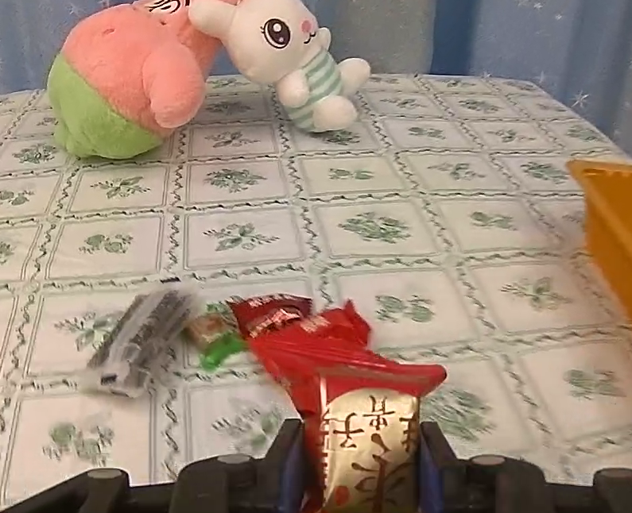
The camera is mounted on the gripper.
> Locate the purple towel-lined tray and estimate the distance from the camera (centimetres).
No purple towel-lined tray in view, so I can't say.
> Can you see whether the spot at (225, 16) or the spot at (533, 56) is farther from the camera?
The spot at (533, 56), by depth.
> How far back from the lens is the spot at (80, 10) in centimetres?
81.7cm, roughly.
> Where in the image can you see a red-and-gold wrapped snack?
(369, 463)
